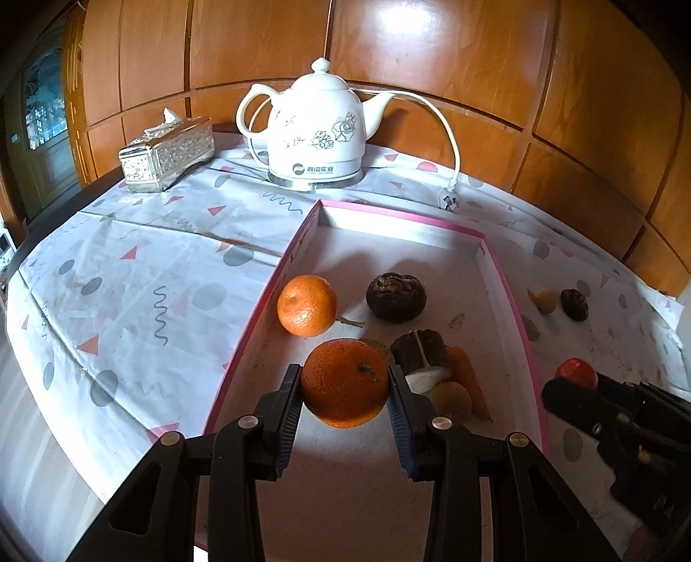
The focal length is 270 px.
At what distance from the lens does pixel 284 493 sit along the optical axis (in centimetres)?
11.0

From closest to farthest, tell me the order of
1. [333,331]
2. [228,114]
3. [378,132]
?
[333,331], [378,132], [228,114]

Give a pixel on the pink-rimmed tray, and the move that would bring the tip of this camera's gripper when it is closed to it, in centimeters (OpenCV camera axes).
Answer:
(259, 303), offset (-5.2, -3.3, 3.1)

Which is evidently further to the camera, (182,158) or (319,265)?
(182,158)

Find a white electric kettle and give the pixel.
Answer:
[315,130]

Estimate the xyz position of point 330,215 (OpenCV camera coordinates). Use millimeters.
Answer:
(-14, -91, 273)

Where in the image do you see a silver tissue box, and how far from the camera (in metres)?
[166, 149], 0.317 metres

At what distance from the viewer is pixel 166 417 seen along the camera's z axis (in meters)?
0.13

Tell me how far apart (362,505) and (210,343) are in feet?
0.47

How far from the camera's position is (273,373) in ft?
0.52

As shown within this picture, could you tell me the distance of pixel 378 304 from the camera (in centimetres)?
18.7

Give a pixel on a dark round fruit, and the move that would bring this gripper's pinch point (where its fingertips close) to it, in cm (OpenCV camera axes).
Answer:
[396, 296], offset (3.8, -3.8, 5.4)

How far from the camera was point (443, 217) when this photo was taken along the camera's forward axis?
303mm

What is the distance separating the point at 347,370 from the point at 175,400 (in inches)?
4.77

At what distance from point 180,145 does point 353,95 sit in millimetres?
305

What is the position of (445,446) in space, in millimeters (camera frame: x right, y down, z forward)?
(30, 42, 65)

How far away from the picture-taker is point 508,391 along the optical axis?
6.34 inches

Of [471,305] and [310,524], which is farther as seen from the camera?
[471,305]

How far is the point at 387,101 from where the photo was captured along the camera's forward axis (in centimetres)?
30.5

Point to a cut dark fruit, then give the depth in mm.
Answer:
(421,352), 140 mm

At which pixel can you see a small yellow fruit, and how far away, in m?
(451, 400), 0.136 m

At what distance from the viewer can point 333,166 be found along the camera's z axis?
1.096 feet

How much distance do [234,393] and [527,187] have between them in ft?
1.84
